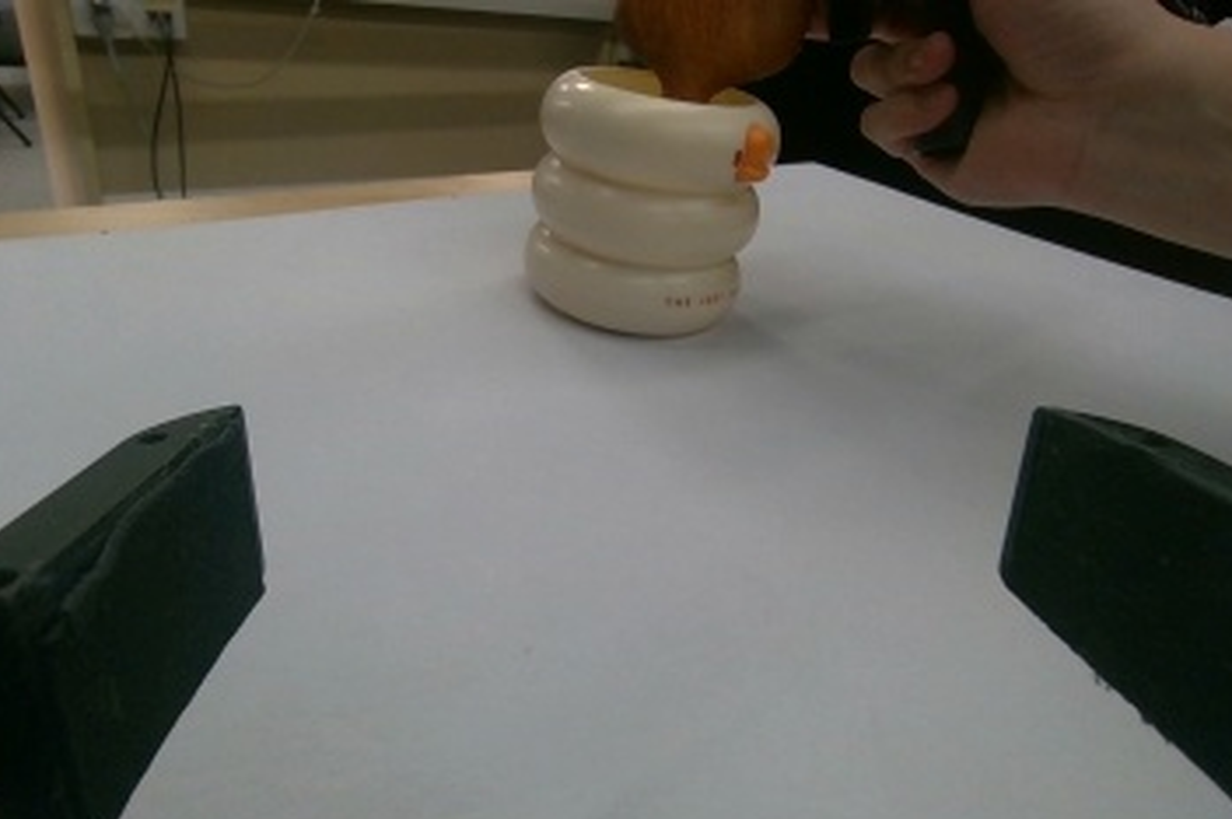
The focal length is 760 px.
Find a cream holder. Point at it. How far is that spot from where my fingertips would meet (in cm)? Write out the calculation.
Where the fingertips would meet: pixel (617, 434), depth: about 11.2 cm
Cream holder: pixel (656, 162), depth: about 29.8 cm
Forward = object depth - fingertip depth = 29.8 - 11.2 = 18.6 cm
Right of the fingertips: about 3.2 cm
Down from the fingertips: about -10.3 cm
Total distance = sqrt(forward^2 + right^2 + down^2) = sqrt(18.6^2 + 3.2^2 + (-10.3)^2) = 21.5 cm
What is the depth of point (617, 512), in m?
0.238
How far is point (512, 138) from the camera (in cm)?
179.1
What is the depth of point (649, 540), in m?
0.229
